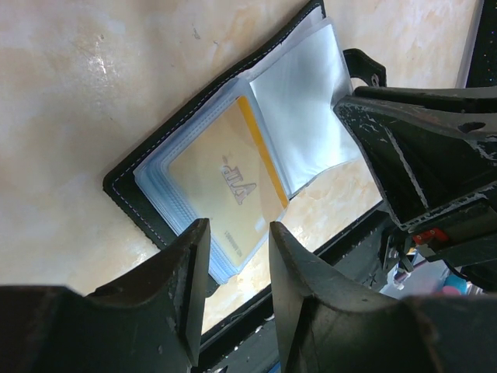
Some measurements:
How far across, left or right, is the gold credit card from the jaws?
Left by 0.3 inches.

How far to go forward till I'm level with the card holder @ column 123, row 189?
0.3 inches.

Where does the card holder @ column 123, row 189 sit, left or right, with respect to the gripper?
[1] left [2] right
1

How far forward of the tool tip is the gold credit card, along the tool axis?
[1] 1.3 inches [2] 0.7 inches
1

